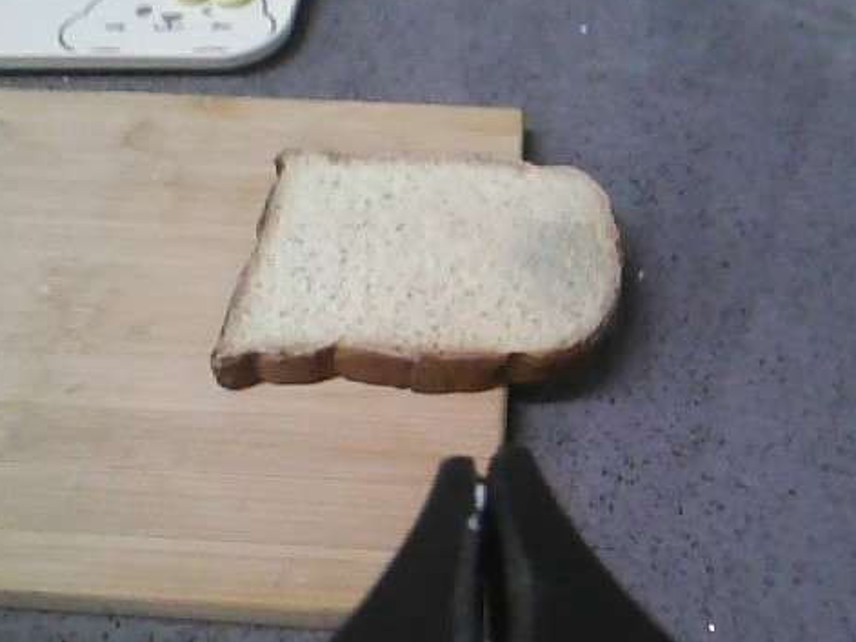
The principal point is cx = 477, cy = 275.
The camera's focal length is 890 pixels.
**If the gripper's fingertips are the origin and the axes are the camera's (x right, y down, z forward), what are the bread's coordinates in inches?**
(-0.7, -1.2, 8.1)

